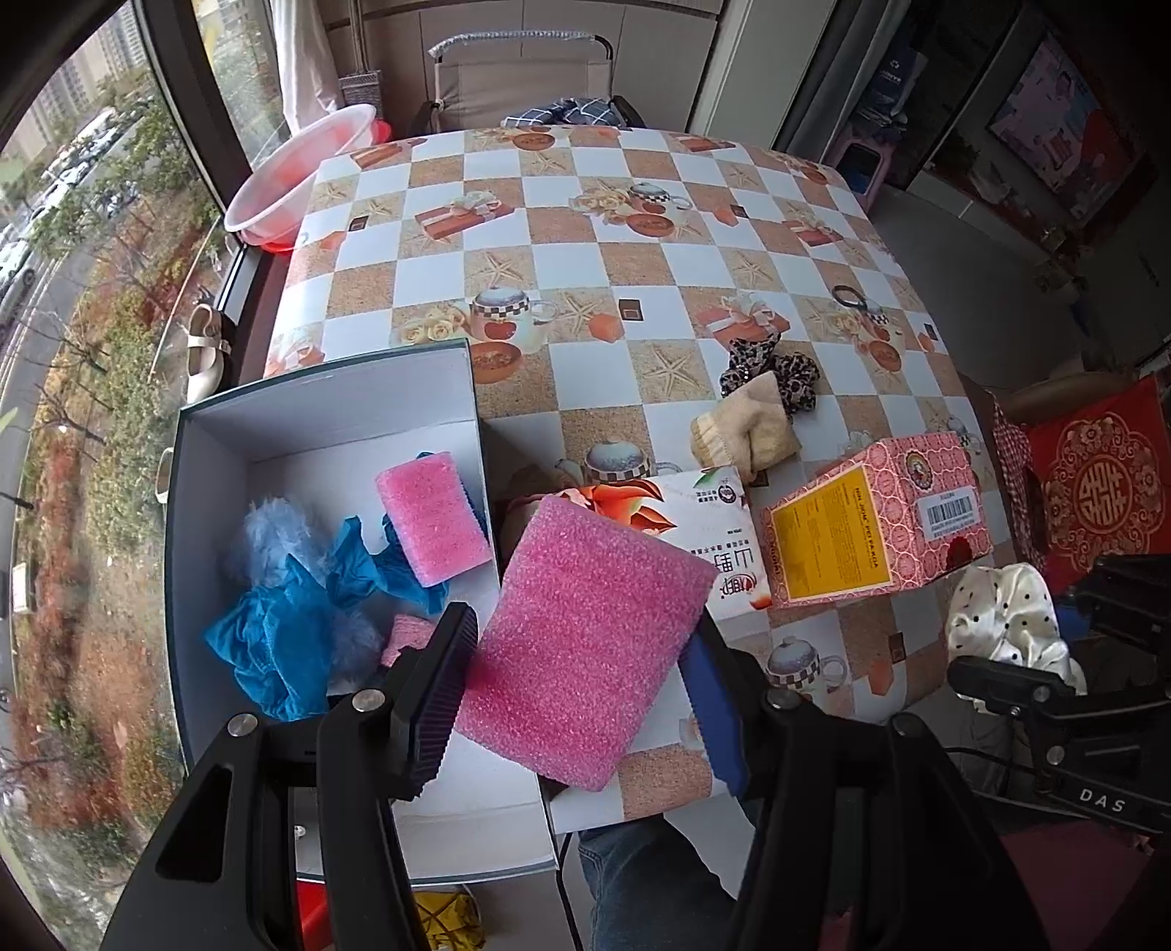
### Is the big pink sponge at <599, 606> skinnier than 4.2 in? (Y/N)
Y

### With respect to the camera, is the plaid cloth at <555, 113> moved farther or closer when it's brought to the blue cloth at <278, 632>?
closer

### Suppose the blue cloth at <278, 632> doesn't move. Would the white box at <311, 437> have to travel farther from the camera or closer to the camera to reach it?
closer

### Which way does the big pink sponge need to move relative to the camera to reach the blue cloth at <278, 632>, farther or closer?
farther

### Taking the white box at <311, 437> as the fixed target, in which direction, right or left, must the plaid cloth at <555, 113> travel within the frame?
left

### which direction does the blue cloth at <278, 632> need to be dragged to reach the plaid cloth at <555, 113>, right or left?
right

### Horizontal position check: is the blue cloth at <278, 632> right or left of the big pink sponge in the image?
left

